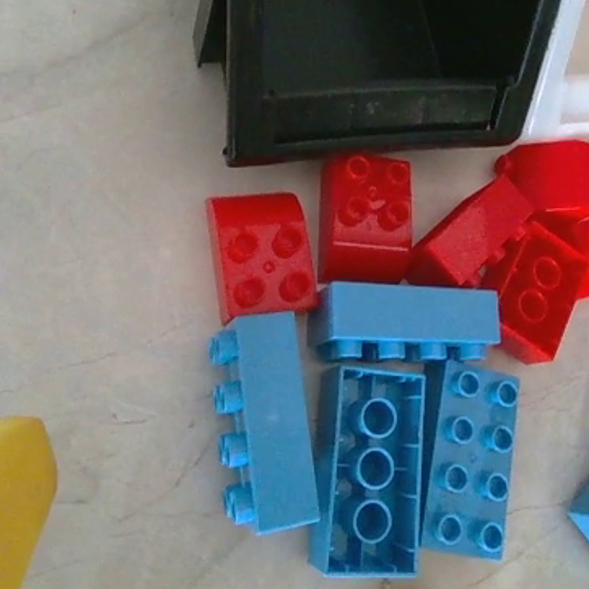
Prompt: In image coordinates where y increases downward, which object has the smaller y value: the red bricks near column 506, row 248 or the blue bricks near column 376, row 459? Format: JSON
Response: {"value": "the red bricks"}

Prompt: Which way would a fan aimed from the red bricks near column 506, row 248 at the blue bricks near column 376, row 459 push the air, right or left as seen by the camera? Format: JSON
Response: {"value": "left"}

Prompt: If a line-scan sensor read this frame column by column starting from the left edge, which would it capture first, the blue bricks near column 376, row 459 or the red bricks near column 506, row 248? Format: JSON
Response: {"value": "the blue bricks"}

